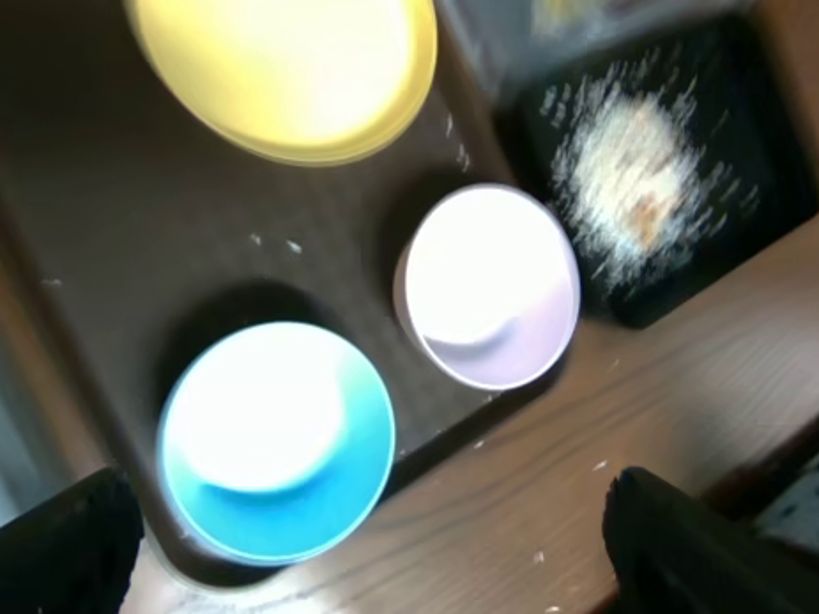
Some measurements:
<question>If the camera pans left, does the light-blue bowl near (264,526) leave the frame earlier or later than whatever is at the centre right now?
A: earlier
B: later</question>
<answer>B</answer>
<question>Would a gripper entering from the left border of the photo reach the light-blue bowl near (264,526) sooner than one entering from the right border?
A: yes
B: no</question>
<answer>A</answer>
